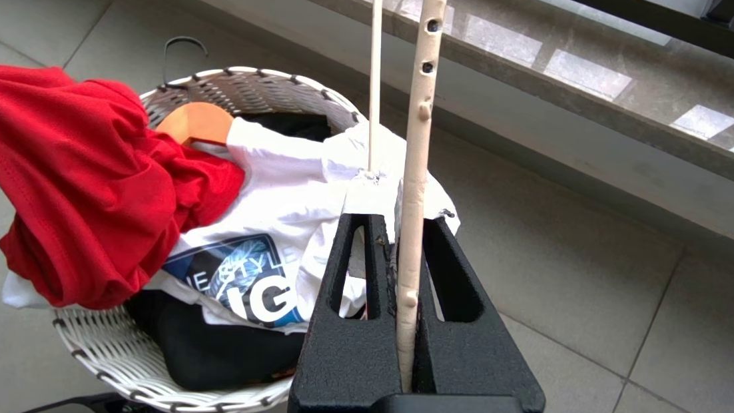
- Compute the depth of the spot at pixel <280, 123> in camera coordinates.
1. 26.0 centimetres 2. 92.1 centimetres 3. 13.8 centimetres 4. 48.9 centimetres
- 4
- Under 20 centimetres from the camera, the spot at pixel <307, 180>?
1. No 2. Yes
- 1
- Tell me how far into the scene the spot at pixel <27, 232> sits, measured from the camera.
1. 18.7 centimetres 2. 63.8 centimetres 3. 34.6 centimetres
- 3
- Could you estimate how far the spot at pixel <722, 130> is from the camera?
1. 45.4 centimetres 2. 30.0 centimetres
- 1
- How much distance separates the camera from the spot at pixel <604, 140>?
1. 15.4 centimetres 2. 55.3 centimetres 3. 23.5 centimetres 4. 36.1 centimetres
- 2
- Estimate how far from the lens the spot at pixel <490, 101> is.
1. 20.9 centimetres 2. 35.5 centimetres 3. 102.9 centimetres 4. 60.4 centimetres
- 4
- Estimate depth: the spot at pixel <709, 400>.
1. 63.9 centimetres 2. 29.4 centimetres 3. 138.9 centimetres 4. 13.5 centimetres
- 1
